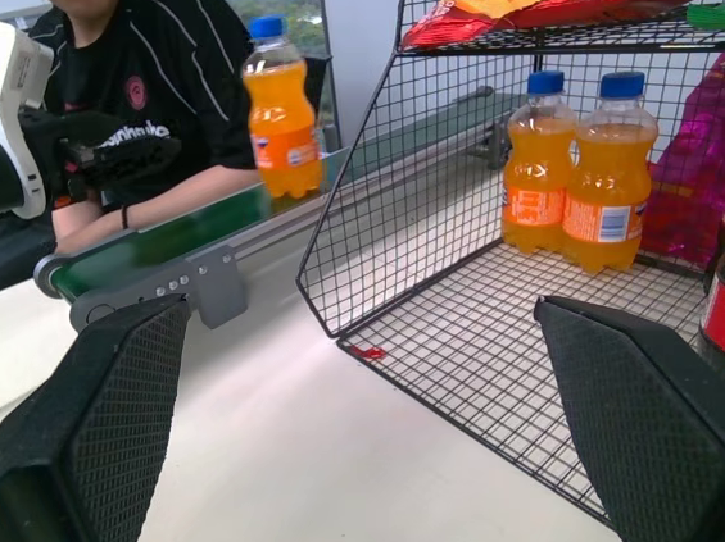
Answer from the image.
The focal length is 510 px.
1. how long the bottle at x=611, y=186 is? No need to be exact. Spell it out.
sixteen centimetres
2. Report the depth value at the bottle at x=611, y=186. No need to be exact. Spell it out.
thirty-nine centimetres
